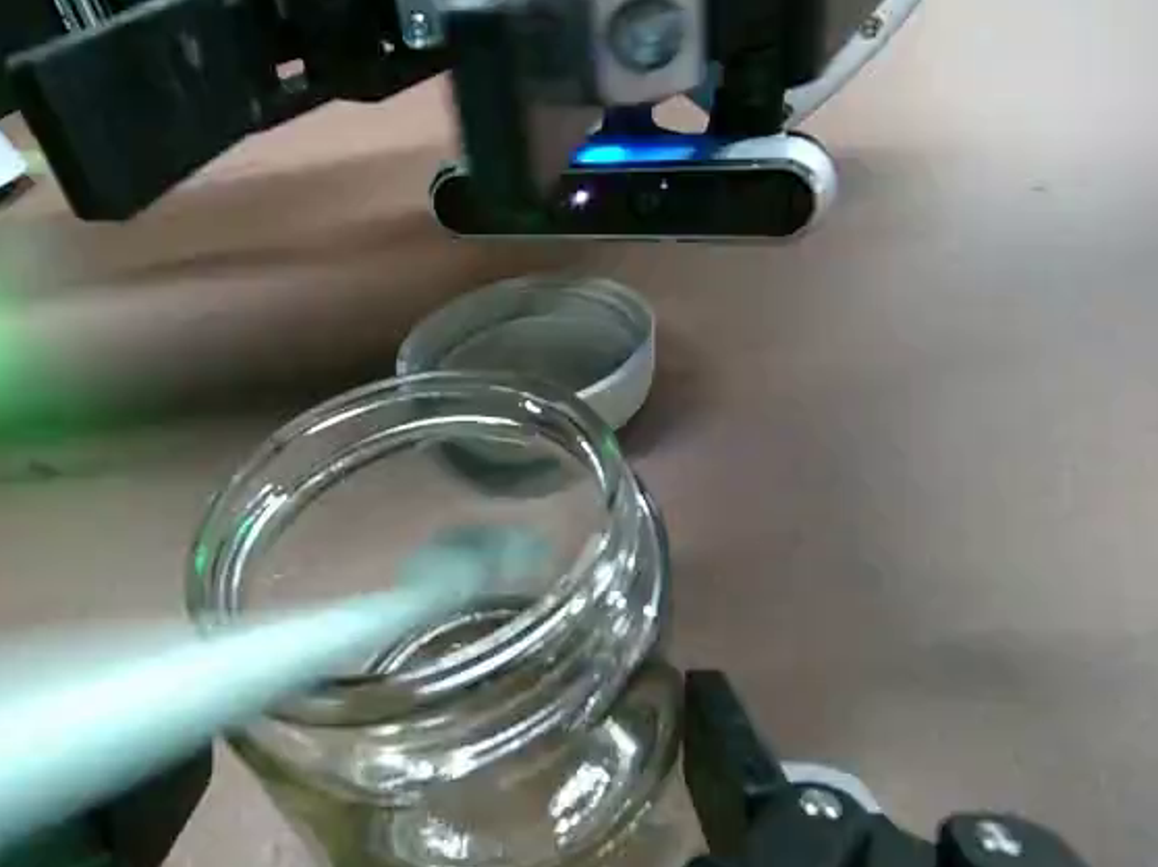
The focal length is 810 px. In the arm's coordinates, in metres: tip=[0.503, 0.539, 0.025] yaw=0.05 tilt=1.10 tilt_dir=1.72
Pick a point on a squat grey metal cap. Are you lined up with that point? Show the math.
Squat grey metal cap: pixel (528, 351)
Where the gripper would land if lowered straight down: (480, 749)
Error right in the image ≈ 0.017 m
Error up in the image ≈ 0.141 m
Image right, in the arm's axes = (cos(yaw), sin(yaw)) = (cos(0.05), sin(0.05)) = (0.999, 0.050)
Image up, in the arm's axes = (-sin(yaw), cos(yaw)) = (-0.050, 0.999)
Move = error right * image right + error up * image up = 0.017 * (0.999, 0.050) + 0.141 * (-0.050, 0.999) = (0.010, 0.142) m
Target = tip + move = (0.503, 0.539) + (0.010, 0.142) = (0.513, 0.681) m
Distance to move = sqrt(0.010^2 + 0.142^2) = 0.142 m
Lined up (within 0.02 m)? 0.142 >= 0.02, so no
